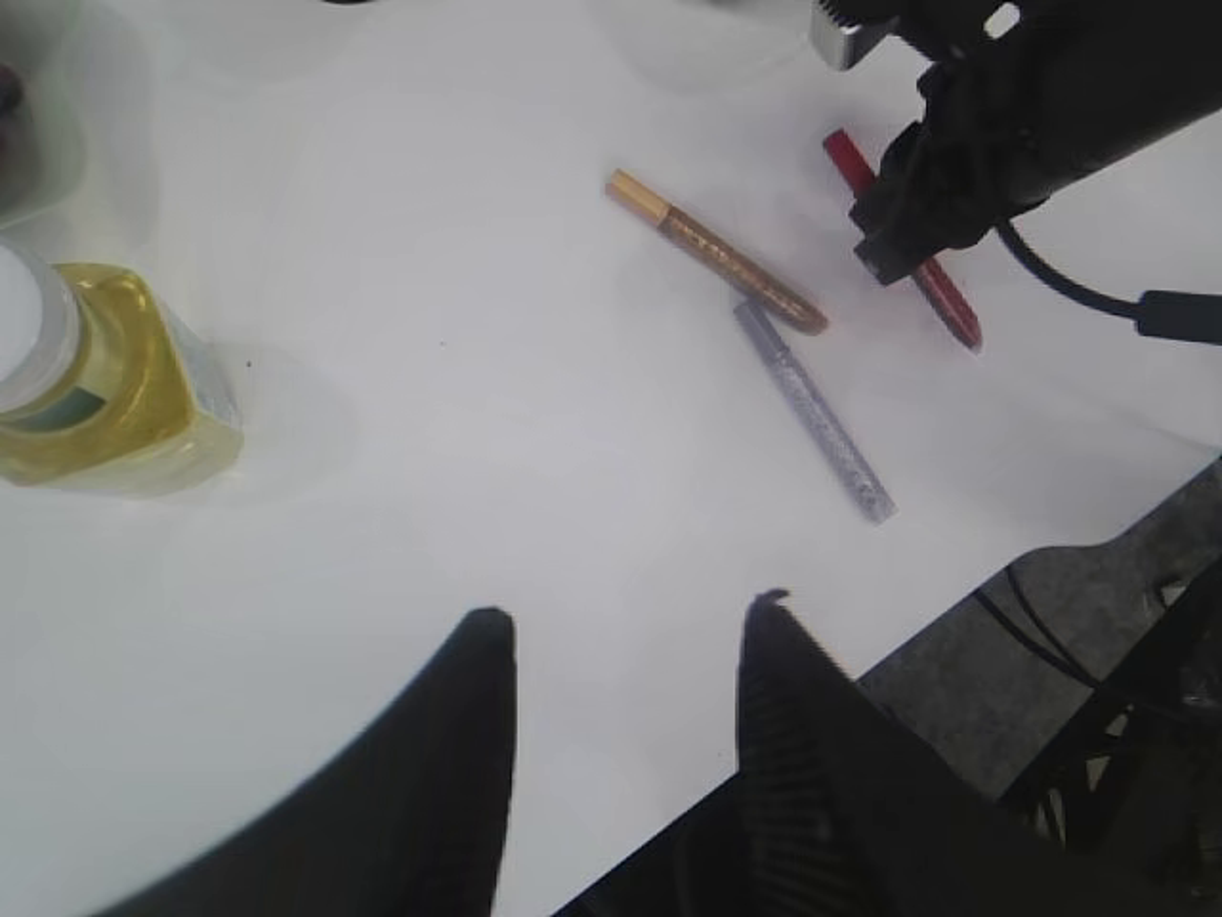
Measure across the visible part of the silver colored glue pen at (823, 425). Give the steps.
Actual size ≈ 12.8 cm
Endpoints: (743, 304), (886, 519)
Size in pixels = √((886 − 743)² + (519 − 304)²) = 258 px
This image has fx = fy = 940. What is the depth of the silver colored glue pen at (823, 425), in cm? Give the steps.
Distance from the camera = focal length × actual size ÷ size in pixels = 940 × 12.8 ÷ 258 = 46.6 cm
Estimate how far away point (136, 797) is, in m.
0.385
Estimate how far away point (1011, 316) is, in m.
0.504
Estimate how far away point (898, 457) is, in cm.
48.1
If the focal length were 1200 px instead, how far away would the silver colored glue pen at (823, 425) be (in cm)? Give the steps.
Distance from the camera = focal length × actual size ÷ size in pixels = 1200 × 12.8 ÷ 258 = 59.5 cm
